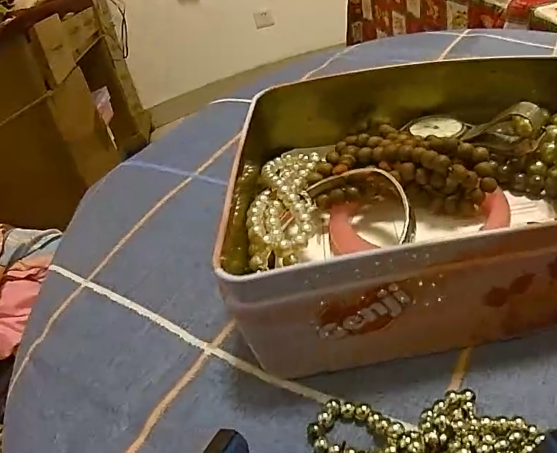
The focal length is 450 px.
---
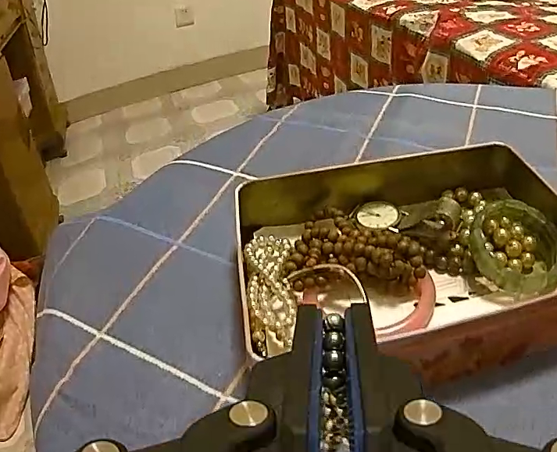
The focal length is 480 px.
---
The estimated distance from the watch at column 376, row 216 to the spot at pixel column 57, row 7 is two thousand one hundred three millimetres.
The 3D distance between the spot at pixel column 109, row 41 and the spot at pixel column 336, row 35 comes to one thousand three hundred ninety-six millimetres.
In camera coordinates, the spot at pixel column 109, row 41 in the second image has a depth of two thousand forty-five millimetres.
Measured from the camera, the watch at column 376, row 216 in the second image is three hundred twenty-nine millimetres away.
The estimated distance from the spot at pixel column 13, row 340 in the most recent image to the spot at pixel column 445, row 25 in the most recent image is one thousand one hundred thirteen millimetres.
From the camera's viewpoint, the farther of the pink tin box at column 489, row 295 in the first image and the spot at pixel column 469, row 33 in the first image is the spot at pixel column 469, row 33 in the first image.
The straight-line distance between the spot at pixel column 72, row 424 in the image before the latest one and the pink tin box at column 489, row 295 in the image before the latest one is one hundred fifty-eight millimetres.
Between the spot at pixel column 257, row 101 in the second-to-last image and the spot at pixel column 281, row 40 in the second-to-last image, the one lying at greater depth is the spot at pixel column 281, row 40 in the second-to-last image.
